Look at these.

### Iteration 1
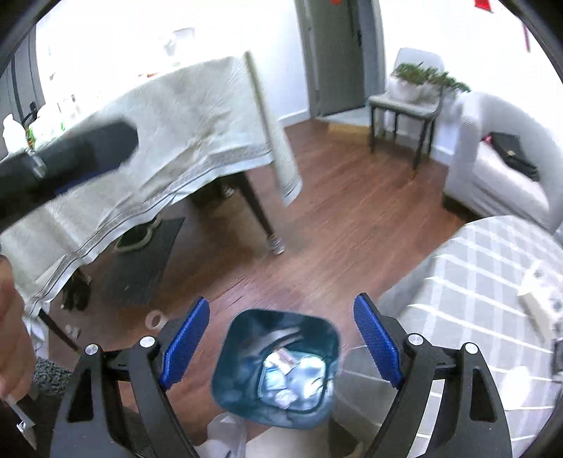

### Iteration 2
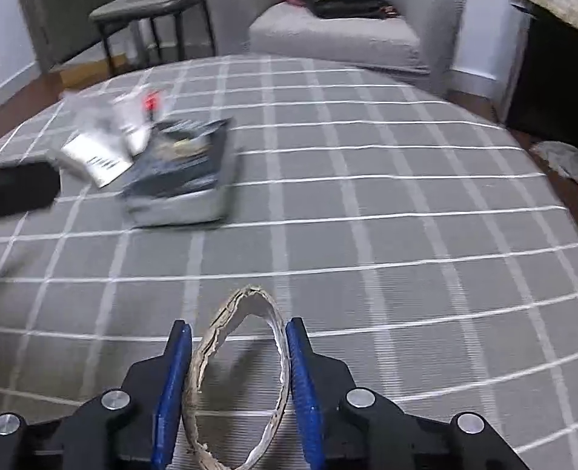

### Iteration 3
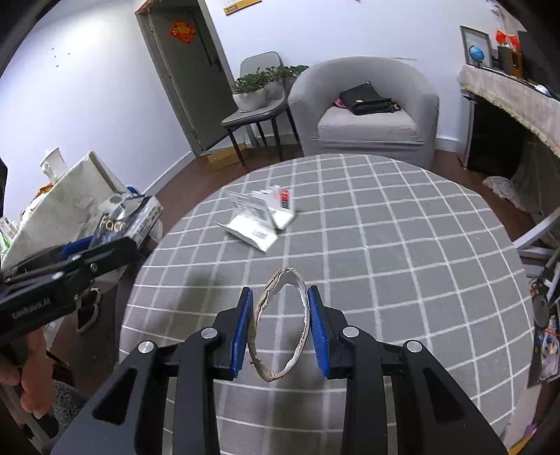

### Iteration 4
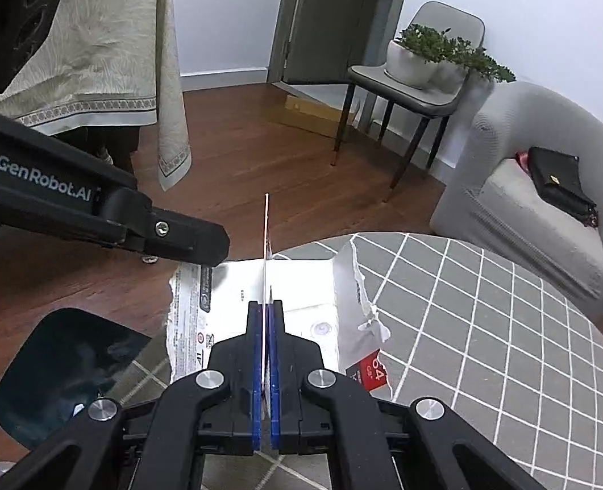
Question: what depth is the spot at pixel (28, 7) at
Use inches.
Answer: 2.7

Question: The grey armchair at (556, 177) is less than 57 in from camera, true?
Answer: Yes.

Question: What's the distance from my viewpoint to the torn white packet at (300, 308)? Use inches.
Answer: 5.7

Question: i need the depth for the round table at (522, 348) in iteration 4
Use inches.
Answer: 9.6

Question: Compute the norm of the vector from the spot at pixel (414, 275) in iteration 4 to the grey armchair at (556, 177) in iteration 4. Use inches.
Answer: 41.3

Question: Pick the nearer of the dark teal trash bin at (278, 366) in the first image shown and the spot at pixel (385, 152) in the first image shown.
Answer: dark teal trash bin at (278, 366) in the first image shown

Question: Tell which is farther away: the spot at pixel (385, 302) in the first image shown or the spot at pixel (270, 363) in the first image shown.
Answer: spot at pixel (270, 363) in the first image shown

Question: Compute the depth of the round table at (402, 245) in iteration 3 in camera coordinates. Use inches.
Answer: 7.5

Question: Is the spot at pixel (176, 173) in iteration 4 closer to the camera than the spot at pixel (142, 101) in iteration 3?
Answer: Yes.

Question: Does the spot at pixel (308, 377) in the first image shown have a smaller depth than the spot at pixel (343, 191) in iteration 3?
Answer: No.

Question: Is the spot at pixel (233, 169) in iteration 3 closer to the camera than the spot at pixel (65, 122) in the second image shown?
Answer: No.

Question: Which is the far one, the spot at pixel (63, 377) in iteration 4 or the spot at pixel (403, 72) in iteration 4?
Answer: spot at pixel (403, 72) in iteration 4

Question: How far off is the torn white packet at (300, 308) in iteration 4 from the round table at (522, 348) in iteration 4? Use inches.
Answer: 8.7

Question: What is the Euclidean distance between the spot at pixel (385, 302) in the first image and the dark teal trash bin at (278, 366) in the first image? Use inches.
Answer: 16.4

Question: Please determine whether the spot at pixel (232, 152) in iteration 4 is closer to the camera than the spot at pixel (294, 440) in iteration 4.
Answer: No.

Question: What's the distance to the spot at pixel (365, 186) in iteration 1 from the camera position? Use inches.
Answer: 43.8

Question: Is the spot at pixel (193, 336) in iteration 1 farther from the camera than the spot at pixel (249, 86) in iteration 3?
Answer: No.

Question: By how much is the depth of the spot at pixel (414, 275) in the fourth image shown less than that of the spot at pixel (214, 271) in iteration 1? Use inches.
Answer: 23.1

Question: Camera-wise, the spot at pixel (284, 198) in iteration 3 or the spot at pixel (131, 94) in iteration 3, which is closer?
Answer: spot at pixel (284, 198) in iteration 3

